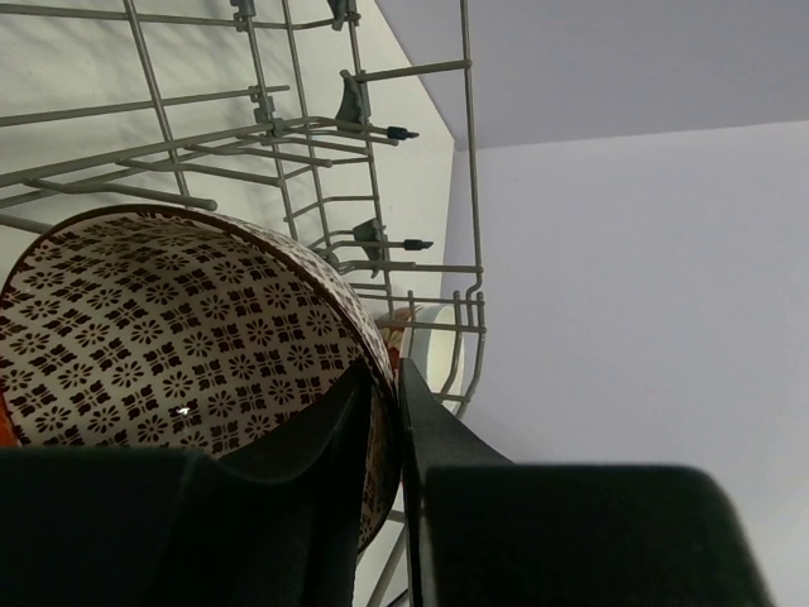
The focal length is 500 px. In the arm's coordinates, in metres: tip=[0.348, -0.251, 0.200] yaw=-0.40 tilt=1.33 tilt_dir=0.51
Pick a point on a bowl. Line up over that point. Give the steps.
Bowl: pixel (161, 325)
Spot straight below the gripper: (187, 352)
Offset right in the picture ≈ -0.007 m
Offset up in the picture ≈ 0.010 m
Picture right, in the arm's axes = (cos(yaw), sin(yaw)) = (cos(-0.40), sin(-0.40)) = (0.921, -0.389)
Picture up, in the arm's axes = (-sin(yaw), cos(yaw)) = (0.389, 0.921)
Move = offset right × picture right + offset up × picture up = -0.007 × (0.921, -0.389) + 0.010 × (0.389, 0.921) = (-0.003, 0.012) m
Target = tip + move = (0.348, -0.251) + (-0.003, 0.012) = (0.345, -0.239) m
Length of the move = √((-0.003)² + 0.012²) = 0.012 m
Lined up already (within 0.02 m)? 0.012 < 0.02, so yes
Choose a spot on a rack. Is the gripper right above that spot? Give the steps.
Rack: pixel (276, 146)
Spot straight below the gripper: (187, 352)
Offset right in the picture ≈ 0.148 m
Offset up in the picture ≈ 0.127 m
Picture right, in the arm's axes = (cos(yaw), sin(yaw)) = (cos(-0.40), sin(-0.40)) = (0.921, -0.389)
Picture up, in the arm's axes = (-sin(yaw), cos(yaw)) = (0.389, 0.921)
Move = offset right × picture right + offset up × picture up = 0.148 × (0.921, -0.389) + 0.127 × (0.389, 0.921) = (0.186, 0.059) m
Target = tip + move = (0.348, -0.251) + (0.186, 0.059) = (0.534, -0.192) m
Length of the move = √(0.186² + 0.059²) = 0.195 m
Lined up (within 0.02 m)? 0.195 ≥ 0.02, so no
